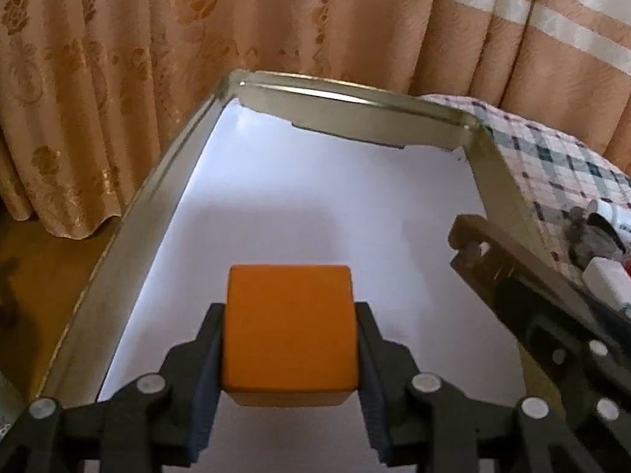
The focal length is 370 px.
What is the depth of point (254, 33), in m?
0.53
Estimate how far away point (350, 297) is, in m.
0.11
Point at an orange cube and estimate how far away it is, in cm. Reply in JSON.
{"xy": [290, 318], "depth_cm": 10.1}
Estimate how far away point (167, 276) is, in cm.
17.5
